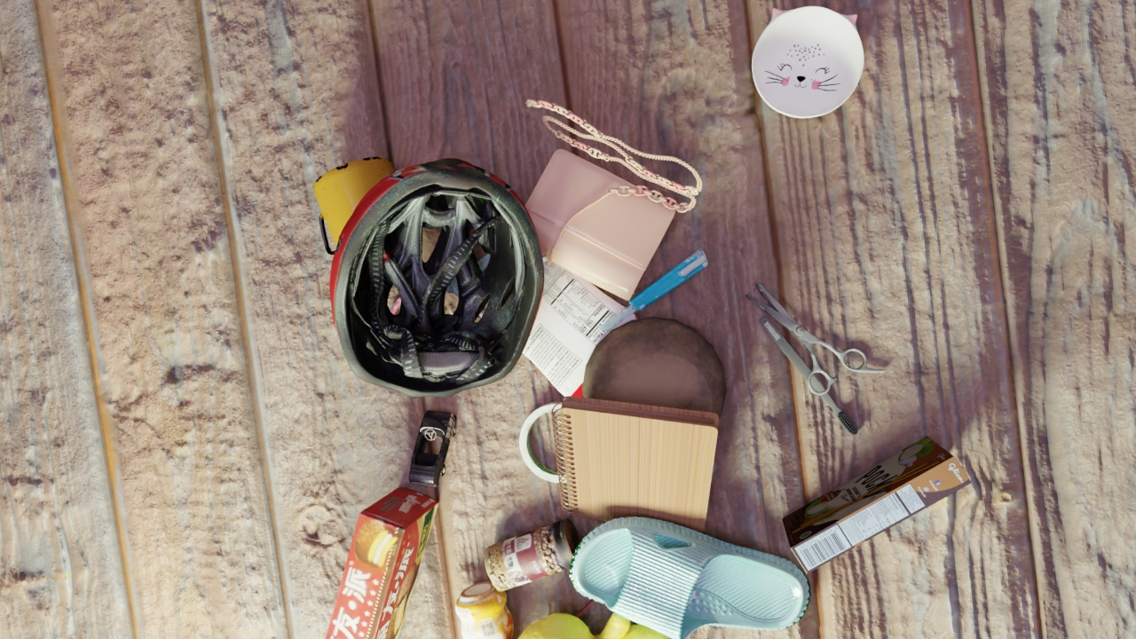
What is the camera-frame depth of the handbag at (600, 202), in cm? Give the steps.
Edge pixels: (525, 104), (702, 183)
Real size parallel to the image plane ≈ 20.5 cm
Size in the image = √((702 − 525)² + (183 − 104)²) = 194 px
Focal length ≈ 810 px
Depth = focal length × real size ÷ size in the image = 810 × 20.5 ÷ 194 = 85.6 cm
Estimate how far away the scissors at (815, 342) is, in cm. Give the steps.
Edge pixels: (755, 286), (885, 372)
Real size parallel to the image plane ≈ 17.4 cm
Size in the image = √((885 − 755)² + (372 − 286)²) = 156 px
Depth = focal length × real size ÷ size in the image = 810 × 17.4 ÷ 156 = 90.3 cm
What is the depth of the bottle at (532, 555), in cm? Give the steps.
Edge pixels: (485, 572), (579, 540)
Real size parallel to the image plane ≈ 11.7 cm
Size in the image = √((579 − 485)² + (572 − 540)²) = 99 px
Depth = focal length × real size ÷ size in the image = 810 × 11.7 ÷ 99 = 95.7 cm
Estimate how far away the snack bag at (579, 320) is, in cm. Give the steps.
Edge pixels: (591, 284), (542, 375)
Real size parallel to the image plane ≈ 12.0 cm
Size in the image = √((591 − 542)² + (375 − 284)²) = 103 px
Depth = focal length × real size ÷ size in the image = 810 × 12.0 ÷ 103 = 94.4 cm
